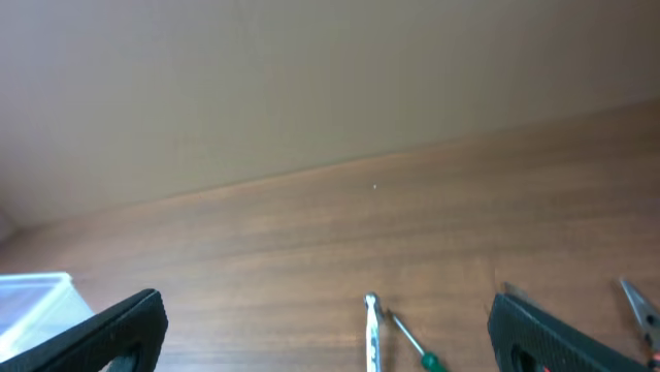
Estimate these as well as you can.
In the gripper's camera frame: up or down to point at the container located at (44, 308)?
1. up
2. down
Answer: 2.
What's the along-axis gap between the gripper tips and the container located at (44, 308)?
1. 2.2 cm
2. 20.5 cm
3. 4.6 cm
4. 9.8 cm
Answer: 2.
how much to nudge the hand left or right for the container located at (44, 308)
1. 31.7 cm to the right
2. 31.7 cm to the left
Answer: 2.
